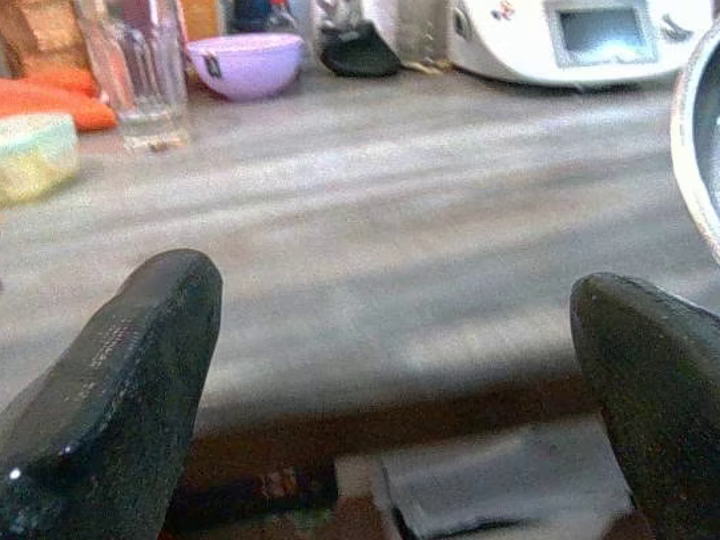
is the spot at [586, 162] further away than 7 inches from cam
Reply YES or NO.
YES
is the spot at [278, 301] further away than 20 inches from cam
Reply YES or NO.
NO
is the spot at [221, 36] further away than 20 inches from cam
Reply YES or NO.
YES
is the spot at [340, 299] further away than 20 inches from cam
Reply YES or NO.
NO
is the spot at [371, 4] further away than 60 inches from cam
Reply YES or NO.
NO
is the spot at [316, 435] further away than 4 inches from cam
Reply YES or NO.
YES
